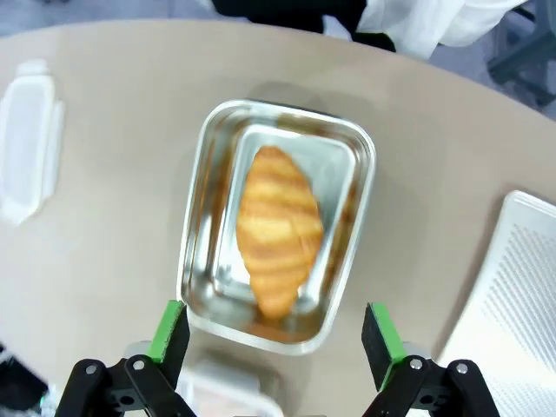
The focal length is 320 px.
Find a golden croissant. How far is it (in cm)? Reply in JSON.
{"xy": [278, 228], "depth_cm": 23.1}
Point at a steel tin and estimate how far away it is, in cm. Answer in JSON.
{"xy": [195, 199], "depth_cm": 23.6}
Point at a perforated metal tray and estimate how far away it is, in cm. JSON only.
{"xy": [522, 277], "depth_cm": 24.3}
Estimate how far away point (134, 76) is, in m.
0.280
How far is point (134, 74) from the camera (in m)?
0.280
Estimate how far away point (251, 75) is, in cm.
25.9
